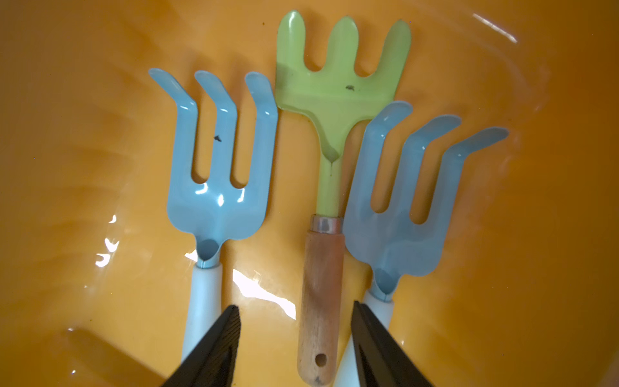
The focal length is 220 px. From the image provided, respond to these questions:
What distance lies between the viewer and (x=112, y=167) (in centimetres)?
13.6

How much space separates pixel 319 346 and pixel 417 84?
0.154 metres

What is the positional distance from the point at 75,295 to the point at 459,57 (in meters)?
0.287

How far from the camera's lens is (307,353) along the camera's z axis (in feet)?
0.393

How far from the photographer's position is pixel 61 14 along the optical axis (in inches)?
3.77

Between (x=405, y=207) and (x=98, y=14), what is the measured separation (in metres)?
0.190

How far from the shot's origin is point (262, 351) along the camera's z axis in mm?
150

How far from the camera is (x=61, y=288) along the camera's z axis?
5.49 inches

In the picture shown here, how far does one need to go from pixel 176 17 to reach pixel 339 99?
109mm

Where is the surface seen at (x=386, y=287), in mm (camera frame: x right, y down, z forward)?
(54, 55, 135)

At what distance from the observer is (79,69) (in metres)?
0.108

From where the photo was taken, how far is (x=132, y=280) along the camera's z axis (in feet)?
0.480

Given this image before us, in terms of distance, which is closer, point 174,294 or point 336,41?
point 336,41

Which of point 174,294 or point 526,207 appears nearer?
point 526,207

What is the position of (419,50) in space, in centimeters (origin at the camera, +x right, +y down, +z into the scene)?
(7.3, -8.2, 13.2)

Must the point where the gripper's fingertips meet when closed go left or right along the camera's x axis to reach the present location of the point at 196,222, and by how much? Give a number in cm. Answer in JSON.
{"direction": "left", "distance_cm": 6.8}

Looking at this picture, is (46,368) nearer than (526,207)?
No

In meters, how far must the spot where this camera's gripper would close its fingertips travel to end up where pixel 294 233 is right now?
0.055

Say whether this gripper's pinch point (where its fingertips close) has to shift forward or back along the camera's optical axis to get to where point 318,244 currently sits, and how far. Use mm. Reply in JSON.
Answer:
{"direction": "forward", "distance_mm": 26}

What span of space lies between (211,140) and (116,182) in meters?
0.067

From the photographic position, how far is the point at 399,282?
137 millimetres

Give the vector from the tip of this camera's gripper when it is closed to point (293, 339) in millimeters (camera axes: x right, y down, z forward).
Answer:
(-5, 43, 54)

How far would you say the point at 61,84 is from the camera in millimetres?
105

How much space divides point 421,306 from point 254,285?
0.110 metres

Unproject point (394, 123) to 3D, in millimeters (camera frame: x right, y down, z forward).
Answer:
(58, -40, 132)
